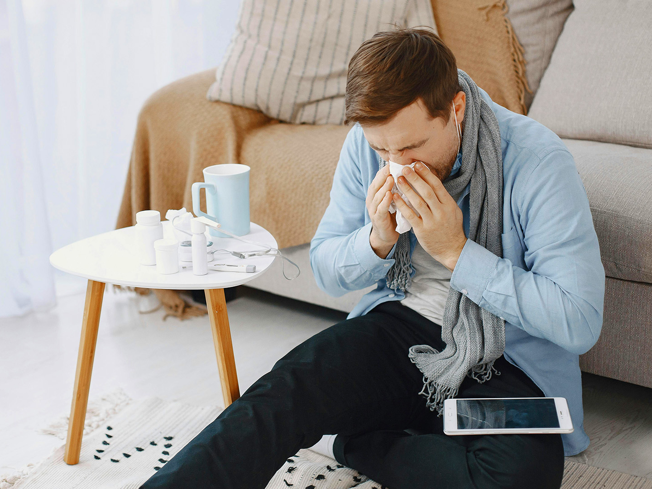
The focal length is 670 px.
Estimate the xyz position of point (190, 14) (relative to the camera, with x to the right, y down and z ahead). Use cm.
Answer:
(-48, -81, 236)

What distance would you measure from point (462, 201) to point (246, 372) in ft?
2.44

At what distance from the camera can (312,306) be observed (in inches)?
79.3

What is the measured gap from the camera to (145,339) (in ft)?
5.96

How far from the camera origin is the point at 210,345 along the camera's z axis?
178 centimetres

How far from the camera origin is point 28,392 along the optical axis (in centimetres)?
156

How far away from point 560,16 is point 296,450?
1.53 metres

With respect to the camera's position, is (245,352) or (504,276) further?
(245,352)

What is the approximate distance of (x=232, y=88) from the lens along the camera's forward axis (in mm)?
1891

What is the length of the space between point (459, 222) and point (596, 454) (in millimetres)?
595

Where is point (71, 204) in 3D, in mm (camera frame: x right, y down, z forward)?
(-822, -128, 2154)

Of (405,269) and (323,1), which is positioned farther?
(323,1)

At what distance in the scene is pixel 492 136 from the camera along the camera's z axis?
1.09m

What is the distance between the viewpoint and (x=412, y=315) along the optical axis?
1231 mm

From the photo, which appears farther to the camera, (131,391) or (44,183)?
(44,183)

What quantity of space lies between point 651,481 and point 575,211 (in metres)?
0.56

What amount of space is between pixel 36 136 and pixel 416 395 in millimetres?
1393

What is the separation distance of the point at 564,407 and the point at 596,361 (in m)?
0.42

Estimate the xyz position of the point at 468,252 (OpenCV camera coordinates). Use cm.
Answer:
(22, 1, 107)

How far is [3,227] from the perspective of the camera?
1.94 m

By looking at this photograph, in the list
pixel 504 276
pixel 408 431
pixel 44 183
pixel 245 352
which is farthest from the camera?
pixel 44 183

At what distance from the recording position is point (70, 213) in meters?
2.16

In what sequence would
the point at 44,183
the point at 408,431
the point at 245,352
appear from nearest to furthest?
the point at 408,431
the point at 245,352
the point at 44,183
